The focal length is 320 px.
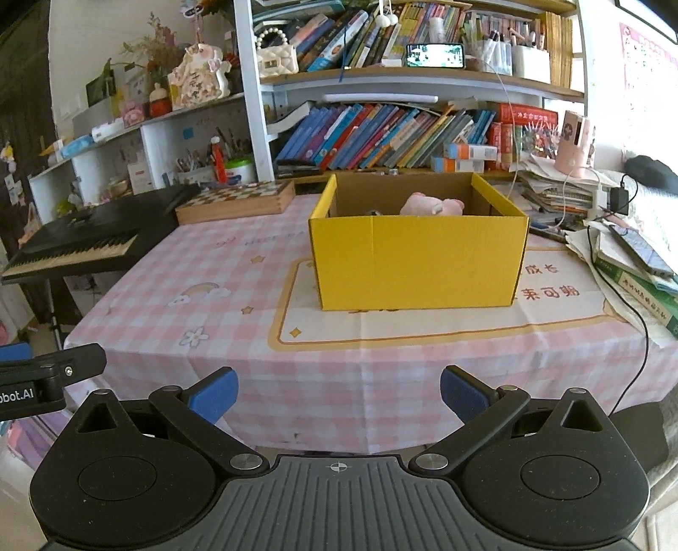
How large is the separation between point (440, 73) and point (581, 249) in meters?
0.545

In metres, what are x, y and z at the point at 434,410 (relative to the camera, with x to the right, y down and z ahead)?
(0.111, 0.139, 0.344)

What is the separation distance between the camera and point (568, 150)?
57.4cm

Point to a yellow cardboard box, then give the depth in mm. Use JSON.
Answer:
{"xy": [418, 263], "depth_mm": 332}

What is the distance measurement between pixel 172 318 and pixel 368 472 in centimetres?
42.0

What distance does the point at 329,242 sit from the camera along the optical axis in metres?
0.327

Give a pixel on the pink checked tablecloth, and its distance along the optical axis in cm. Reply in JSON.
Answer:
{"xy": [178, 271], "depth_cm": 51.3}

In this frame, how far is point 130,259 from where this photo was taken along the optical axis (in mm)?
601

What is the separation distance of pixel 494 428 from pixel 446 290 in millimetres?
297

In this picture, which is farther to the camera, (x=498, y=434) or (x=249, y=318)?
(x=249, y=318)

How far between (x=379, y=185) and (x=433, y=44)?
50.2 cm

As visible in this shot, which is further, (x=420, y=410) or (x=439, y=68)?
(x=439, y=68)

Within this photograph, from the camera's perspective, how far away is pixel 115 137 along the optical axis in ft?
2.592

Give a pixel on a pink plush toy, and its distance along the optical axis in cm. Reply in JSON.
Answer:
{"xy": [432, 207], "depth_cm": 36.4}

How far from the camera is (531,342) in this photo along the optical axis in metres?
0.304

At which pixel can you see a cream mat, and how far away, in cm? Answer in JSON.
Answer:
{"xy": [445, 318], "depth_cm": 35.3}

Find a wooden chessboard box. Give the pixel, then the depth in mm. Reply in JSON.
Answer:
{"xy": [237, 199], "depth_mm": 690}

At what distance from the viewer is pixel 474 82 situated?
689mm

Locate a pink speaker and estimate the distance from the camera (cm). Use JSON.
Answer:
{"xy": [574, 142], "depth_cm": 54.3}

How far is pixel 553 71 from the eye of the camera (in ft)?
1.897

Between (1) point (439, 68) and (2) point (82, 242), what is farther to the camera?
(2) point (82, 242)

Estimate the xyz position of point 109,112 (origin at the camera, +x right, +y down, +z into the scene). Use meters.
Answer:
(-0.936, -0.729, 0.862)

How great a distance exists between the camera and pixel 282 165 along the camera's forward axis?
83.3cm
